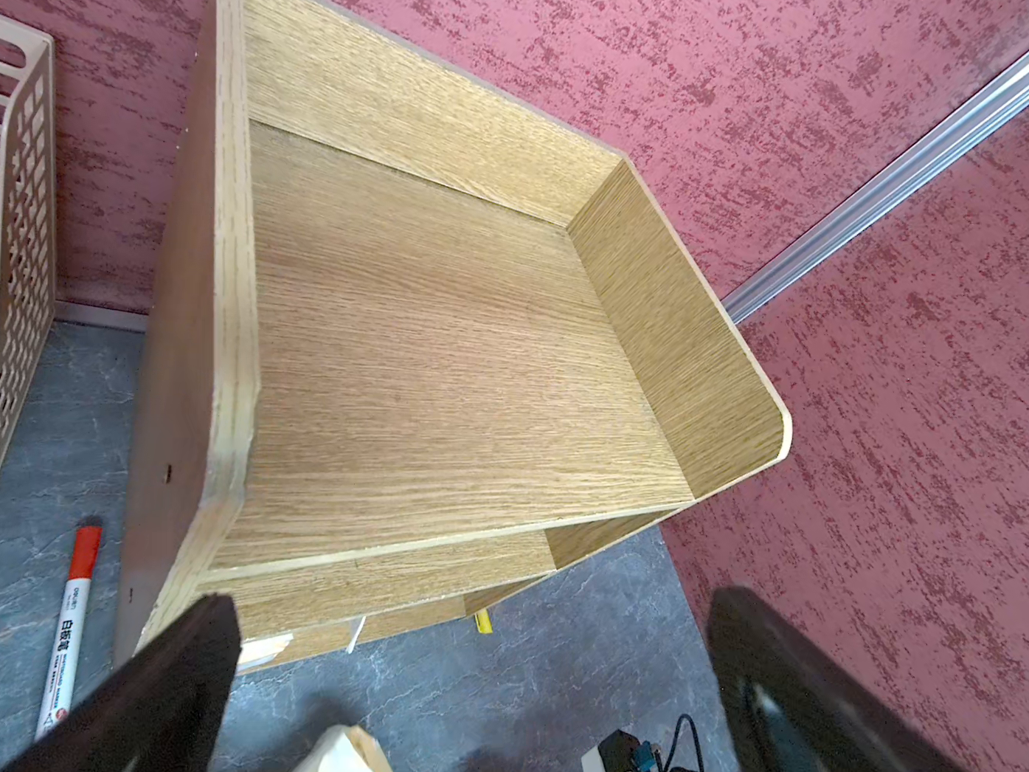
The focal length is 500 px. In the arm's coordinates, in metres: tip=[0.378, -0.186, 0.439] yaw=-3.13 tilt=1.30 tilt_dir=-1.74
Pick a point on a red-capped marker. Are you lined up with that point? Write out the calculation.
Red-capped marker: pixel (89, 535)
Going straight down, the gripper lands at: (298, 713)
Offset right in the image ≈ -0.112 m
Offset up in the image ≈ 0.143 m
Image right, in the arm's axes = (cos(yaw), sin(yaw)) = (cos(-3.13), sin(-3.13)) = (-1.000, -0.012)
Image up, in the arm's axes = (-sin(yaw), cos(yaw)) = (0.012, -1.000)
Move = offset right × image right + offset up × image up = -0.112 × (-1.000, -0.012) + 0.143 × (0.012, -1.000) = (0.114, -0.142) m
Target = tip + move = (0.378, -0.186) + (0.114, -0.142) = (0.492, -0.328) m
Length of the move = √(0.114² + (-0.142)²) = 0.182 m
Lined up (within 0.02 m)? 0.182 ≥ 0.02, so no
